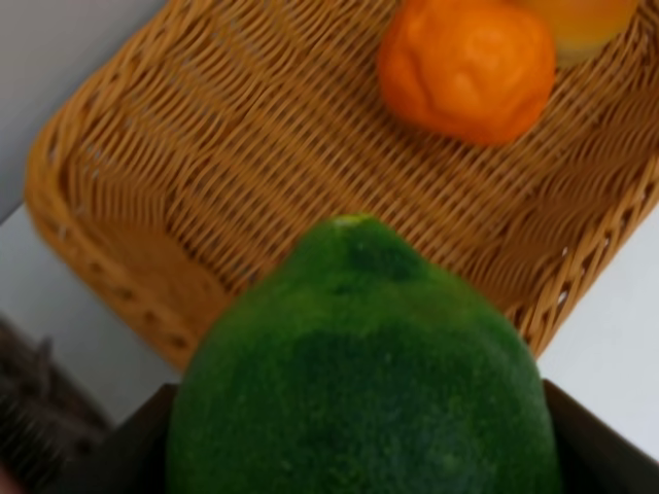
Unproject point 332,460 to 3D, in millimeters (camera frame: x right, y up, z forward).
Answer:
(0, -25, 75)

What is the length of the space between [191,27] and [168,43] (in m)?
0.014

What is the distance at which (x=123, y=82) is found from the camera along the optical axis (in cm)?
23.8

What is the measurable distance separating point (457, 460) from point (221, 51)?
23.2 centimetres

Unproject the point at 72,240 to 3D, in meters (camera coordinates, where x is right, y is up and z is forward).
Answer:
(-0.091, 0.003, 0.218)

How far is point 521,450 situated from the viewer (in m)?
0.083

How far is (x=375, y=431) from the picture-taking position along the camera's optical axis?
0.076 m

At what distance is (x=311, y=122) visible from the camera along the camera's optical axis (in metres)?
0.292

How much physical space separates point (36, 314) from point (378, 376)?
0.244m

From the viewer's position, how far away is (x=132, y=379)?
274 mm

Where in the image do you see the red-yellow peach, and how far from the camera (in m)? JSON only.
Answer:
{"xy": [577, 15], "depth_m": 0.247}

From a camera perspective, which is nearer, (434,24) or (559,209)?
(434,24)

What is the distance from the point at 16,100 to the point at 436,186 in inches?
7.52

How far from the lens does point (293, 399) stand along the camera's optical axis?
7.9 centimetres

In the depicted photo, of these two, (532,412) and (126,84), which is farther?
(126,84)

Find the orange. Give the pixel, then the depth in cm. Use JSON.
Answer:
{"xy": [470, 66], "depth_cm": 21.5}

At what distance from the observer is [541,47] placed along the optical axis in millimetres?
218

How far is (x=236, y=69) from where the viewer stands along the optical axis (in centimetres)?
27.9

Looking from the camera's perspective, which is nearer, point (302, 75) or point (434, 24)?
point (434, 24)
